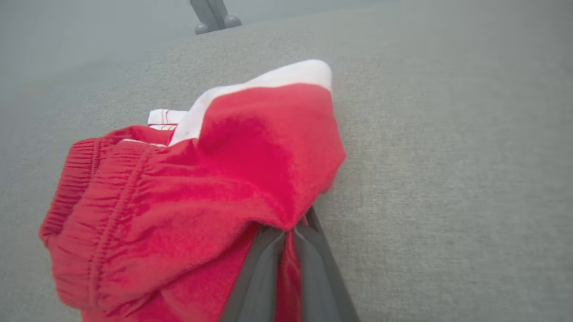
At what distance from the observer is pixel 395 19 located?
0.213 m

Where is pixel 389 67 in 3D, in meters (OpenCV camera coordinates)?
(0.084, -0.075, 0.177)

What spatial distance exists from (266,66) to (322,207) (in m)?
0.145

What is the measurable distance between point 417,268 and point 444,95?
4.69 inches

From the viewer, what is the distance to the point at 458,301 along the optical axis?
9.8cm

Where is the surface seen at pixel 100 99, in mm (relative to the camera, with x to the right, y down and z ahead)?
(-201, -67, 235)

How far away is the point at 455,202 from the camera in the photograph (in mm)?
118

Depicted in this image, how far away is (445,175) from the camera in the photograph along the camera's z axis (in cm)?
12.6

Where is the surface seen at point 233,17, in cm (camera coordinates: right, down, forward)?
(-12.2, -34.1, 51.9)

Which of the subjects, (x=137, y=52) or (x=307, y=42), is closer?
(x=307, y=42)

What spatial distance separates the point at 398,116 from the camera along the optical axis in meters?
0.151

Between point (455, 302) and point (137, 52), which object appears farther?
point (137, 52)

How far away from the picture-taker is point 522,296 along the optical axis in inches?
3.69

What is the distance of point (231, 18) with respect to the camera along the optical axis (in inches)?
20.55

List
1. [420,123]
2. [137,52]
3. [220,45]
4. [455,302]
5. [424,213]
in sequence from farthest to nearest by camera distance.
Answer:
[137,52] → [220,45] → [420,123] → [424,213] → [455,302]

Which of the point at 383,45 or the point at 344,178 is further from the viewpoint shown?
the point at 383,45

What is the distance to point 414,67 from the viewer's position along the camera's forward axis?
173 millimetres

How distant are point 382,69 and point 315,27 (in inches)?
3.80

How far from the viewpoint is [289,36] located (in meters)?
0.229

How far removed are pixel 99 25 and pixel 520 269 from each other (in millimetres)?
846

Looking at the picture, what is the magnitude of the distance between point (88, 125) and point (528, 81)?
0.373 metres

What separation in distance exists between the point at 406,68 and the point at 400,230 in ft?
0.424

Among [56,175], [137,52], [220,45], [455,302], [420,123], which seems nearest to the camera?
[455,302]
